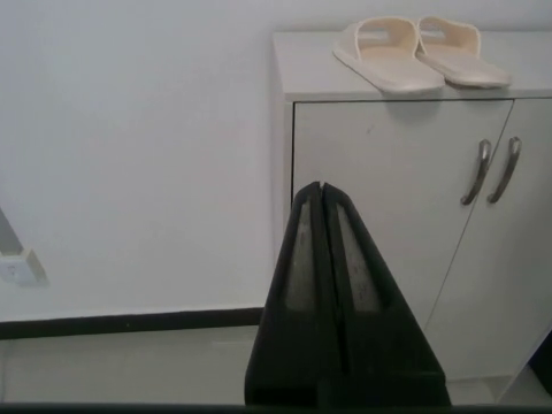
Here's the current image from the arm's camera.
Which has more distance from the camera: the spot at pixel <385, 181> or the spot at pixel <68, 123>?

spot at pixel <68, 123>

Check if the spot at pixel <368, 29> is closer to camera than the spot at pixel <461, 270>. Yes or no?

yes

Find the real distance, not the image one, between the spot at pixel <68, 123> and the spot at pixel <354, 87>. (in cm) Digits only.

52.3

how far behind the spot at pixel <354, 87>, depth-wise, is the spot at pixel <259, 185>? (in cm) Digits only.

37.3

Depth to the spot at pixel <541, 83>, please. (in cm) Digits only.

41.5

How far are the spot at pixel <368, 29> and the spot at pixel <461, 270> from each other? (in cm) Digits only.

37.4

